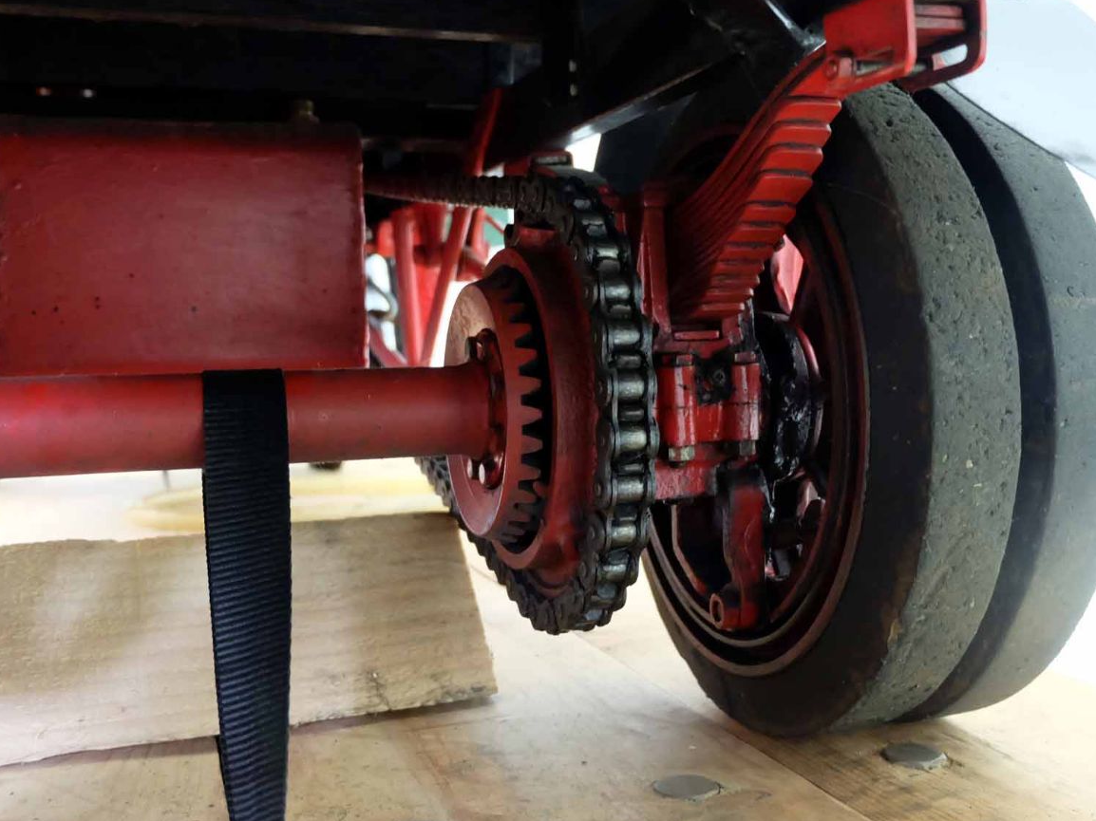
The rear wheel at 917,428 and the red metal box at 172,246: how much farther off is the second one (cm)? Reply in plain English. My estimate is 28.1cm.
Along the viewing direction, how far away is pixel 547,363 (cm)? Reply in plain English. About 85.9cm.
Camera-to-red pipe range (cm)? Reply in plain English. It's 79.9cm away.
